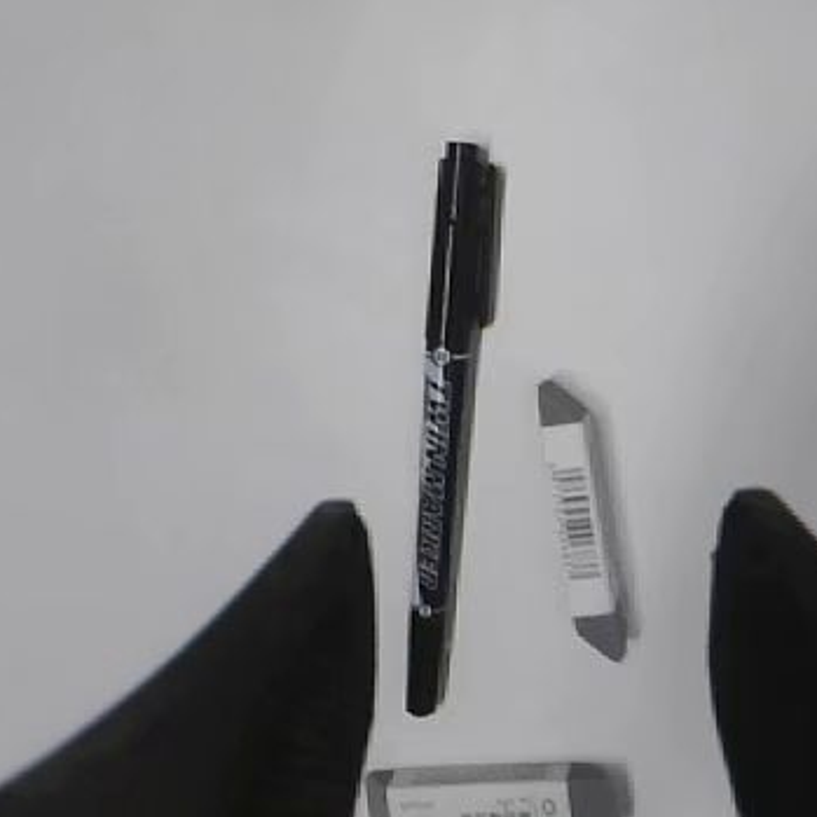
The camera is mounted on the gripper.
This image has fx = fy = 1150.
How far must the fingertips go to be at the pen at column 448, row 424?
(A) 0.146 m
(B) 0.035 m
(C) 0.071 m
A
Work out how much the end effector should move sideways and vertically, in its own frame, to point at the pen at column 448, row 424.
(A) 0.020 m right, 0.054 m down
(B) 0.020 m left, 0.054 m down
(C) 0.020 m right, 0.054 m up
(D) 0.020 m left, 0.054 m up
B
